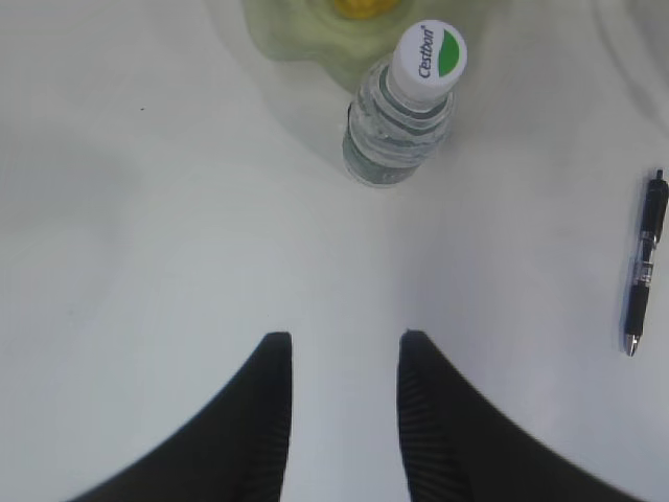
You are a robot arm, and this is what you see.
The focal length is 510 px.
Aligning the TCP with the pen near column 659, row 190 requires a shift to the right.
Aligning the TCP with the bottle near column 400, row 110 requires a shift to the right.
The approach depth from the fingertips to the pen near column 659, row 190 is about 29.2 cm.
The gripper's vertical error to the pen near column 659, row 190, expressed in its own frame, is 3.8 cm down.
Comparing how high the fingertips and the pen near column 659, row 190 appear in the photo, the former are lower.
